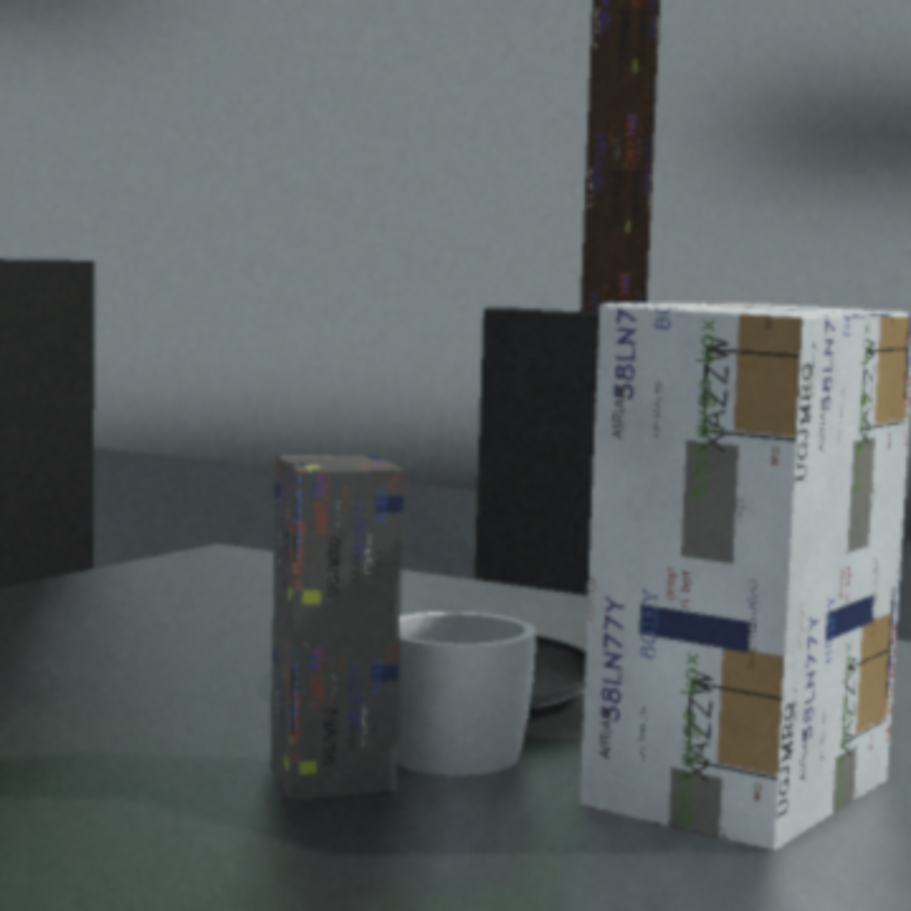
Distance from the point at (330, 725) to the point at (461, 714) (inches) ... 2.3
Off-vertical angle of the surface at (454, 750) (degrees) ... 10
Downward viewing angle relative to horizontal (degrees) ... 7
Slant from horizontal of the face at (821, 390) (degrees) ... 90
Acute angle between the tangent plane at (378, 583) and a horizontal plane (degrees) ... 90
